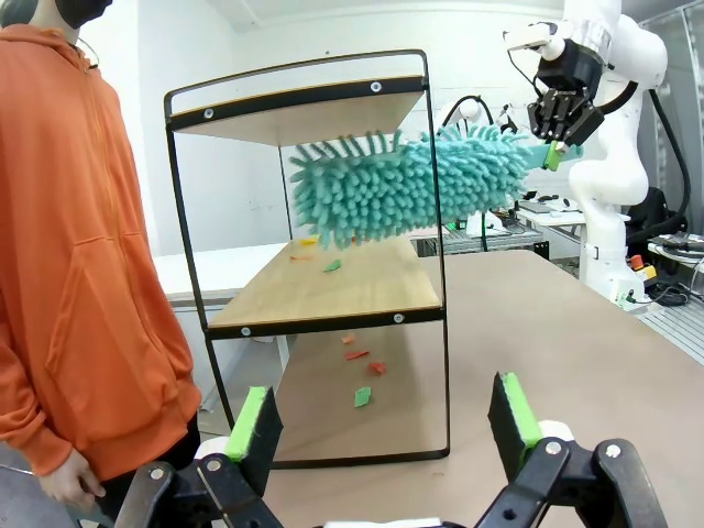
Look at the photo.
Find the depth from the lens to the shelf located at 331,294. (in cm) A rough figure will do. 37 cm
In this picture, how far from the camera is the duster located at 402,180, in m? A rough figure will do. 0.38 m
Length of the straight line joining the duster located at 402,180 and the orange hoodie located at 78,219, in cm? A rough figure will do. 37 cm
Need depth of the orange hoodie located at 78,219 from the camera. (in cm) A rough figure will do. 39 cm
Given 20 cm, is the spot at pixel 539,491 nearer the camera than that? yes
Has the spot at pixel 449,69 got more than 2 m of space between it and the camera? yes
